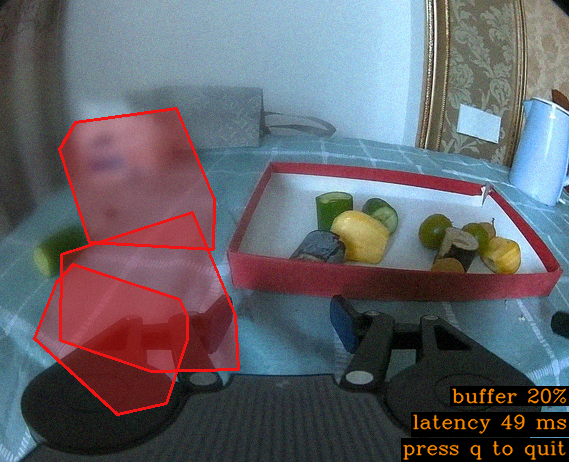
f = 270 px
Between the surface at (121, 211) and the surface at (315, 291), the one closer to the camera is the surface at (315, 291).
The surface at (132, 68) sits 64.6 centimeters from the camera.
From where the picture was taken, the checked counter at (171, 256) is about 22.1 centimeters away.
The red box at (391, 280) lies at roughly 16.5 centimeters from the camera.
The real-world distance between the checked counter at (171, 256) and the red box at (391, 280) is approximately 18.0 centimeters.
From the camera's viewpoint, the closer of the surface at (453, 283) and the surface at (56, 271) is the surface at (453, 283).
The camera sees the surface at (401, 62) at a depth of 60.3 centimeters.
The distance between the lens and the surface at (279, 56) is 63.3 centimeters.
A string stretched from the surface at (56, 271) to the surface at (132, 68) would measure 80.0 centimeters.
